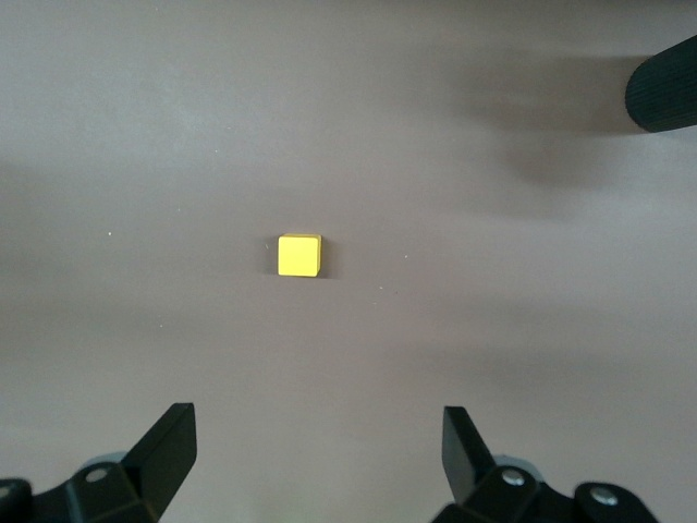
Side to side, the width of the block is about 56 millimeters.
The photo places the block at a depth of 531 millimeters.
